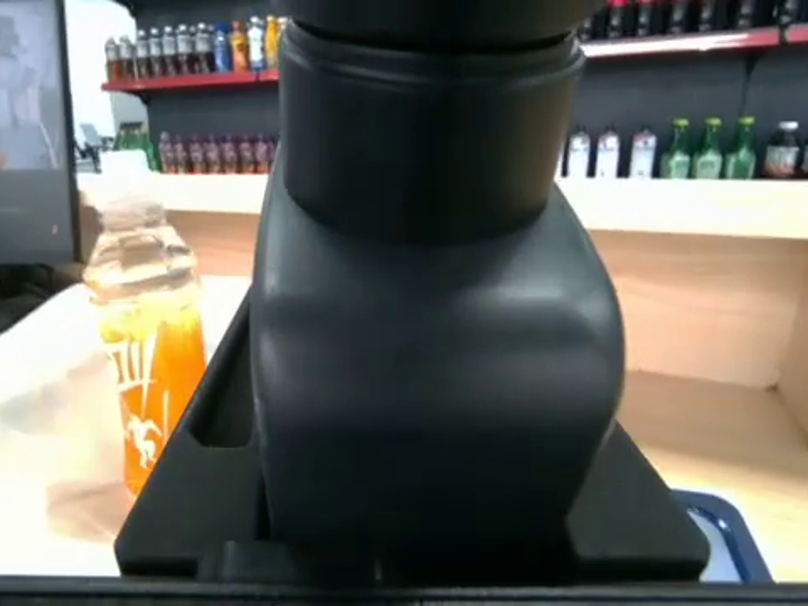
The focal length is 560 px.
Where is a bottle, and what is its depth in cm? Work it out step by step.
Pixel: (142, 278)
Edge pixels: (106, 348), (200, 329)
Size in pixels = √((200 - 106)² + (348 - 329)²) = 96 px
Physical size ≈ 5.4 cm
Distance = focal length × physical size / size in pixels = 560 × 5.4 / 96 = 31.5 cm
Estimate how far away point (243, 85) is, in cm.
214.3
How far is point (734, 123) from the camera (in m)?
1.665
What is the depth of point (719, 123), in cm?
156.9
